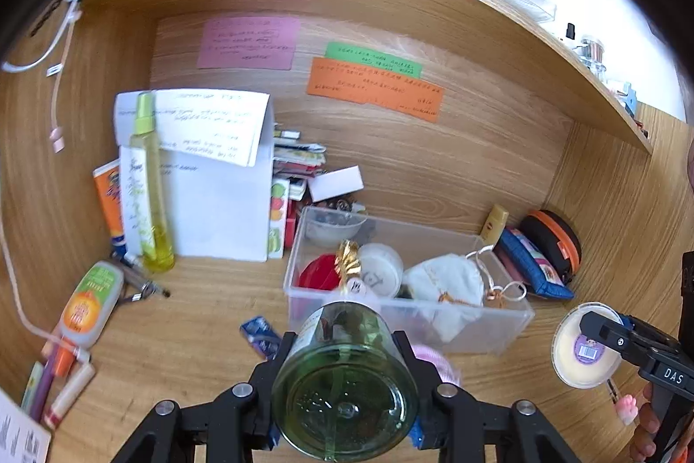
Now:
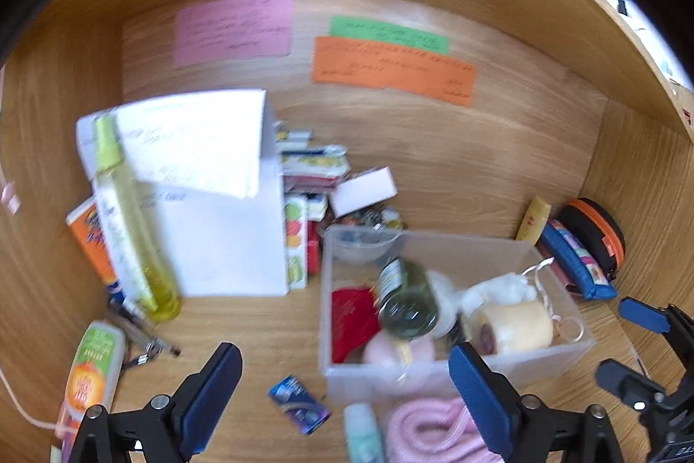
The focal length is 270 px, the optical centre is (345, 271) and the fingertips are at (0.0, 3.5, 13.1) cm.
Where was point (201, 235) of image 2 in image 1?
[203, 202]
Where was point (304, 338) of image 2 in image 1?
[275, 293]
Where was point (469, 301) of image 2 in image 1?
[414, 274]
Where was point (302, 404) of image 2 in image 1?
[266, 337]
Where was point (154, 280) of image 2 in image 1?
[157, 235]
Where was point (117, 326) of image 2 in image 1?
[119, 268]
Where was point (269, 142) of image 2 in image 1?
[267, 133]
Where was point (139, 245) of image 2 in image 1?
[152, 203]
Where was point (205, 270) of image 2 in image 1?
[201, 232]
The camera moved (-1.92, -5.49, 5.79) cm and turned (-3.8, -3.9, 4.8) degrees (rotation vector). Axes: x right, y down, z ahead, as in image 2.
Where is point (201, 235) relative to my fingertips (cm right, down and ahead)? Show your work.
Match in image 1: (203, 202)
Lens distortion: too large to triangulate
Estimated depth ≈ 23.7 cm
Right of the camera ≈ -14.1 cm
Down from the camera ≈ -3.5 cm
Offset = (right, down, depth) - fingertips = (-14.1, -3.5, 23.7) - (0.0, 3.5, 13.1) = (-14.1, -7.0, 10.6) cm
Between the fingers? no
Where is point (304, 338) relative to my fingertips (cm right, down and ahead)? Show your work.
Match in image 1: (275, 293)
Lens distortion: small
With the camera's turn undone = (275, 293) rotated by (3.8, 3.9, -4.8) degrees = (296, 280)
Disparity in y = 280 - 338 = -58 px
Pixels from centre = 280 - 271 = 9 px
Depth = (focal length × move down - pixels from centre × move ahead) / disparity = (270 × (-5.49) - 9 × 5.79) / (-58) = (-1482.3 - 52.11) / (-58) = -1534.41 / (-58) = 26.5 cm
Right of the camera ≈ -4.2 cm
Down from the camera ≈ 6.8 cm
Offset = (right, down, depth) - fingertips = (-4.2, 6.8, 26.5) - (0.0, 3.5, 13.1) = (-4.2, 3.3, 13.4) cm
Between the fingers? no
